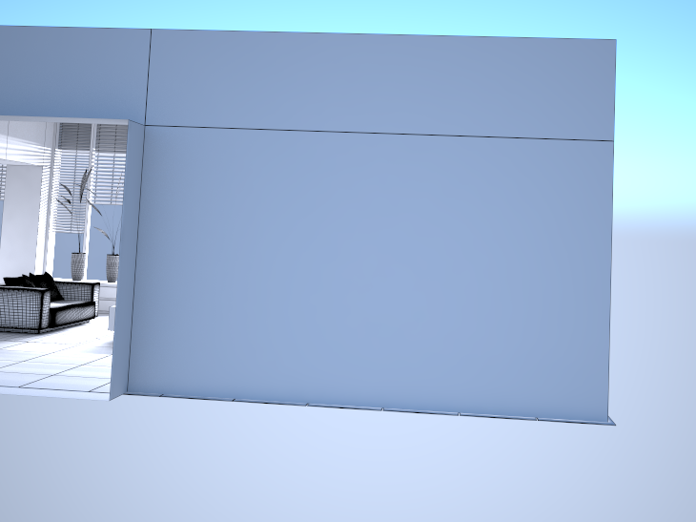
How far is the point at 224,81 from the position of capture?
7.02 metres

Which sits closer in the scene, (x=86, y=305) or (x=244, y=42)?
(x=244, y=42)

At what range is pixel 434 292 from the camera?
6.85m

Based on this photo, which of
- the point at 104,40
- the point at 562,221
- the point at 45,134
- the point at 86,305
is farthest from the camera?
the point at 45,134

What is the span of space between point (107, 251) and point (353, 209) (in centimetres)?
1999

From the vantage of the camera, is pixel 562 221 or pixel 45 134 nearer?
pixel 562 221

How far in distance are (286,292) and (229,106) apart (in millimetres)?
1629

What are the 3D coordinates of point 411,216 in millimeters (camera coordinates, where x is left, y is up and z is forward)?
(-518, 364, 6858)

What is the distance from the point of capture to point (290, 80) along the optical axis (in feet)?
22.8

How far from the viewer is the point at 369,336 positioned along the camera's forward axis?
6.93 meters

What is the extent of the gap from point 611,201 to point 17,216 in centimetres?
1008

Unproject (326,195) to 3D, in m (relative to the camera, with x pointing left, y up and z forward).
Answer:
(0.18, 0.54, 6.94)

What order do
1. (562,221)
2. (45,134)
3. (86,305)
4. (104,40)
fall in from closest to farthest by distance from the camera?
1. (562,221)
2. (104,40)
3. (86,305)
4. (45,134)

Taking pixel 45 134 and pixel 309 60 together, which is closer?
pixel 309 60

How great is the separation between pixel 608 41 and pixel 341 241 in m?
2.73

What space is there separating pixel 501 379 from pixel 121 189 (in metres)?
8.73

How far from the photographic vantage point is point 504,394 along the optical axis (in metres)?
6.81

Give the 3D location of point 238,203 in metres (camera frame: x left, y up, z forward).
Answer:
(0.91, 0.48, 7.03)

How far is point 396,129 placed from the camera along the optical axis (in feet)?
22.5

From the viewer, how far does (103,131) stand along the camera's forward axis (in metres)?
14.0

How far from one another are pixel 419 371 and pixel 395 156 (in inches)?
68.7

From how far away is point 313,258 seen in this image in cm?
697

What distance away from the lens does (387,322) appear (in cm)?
691
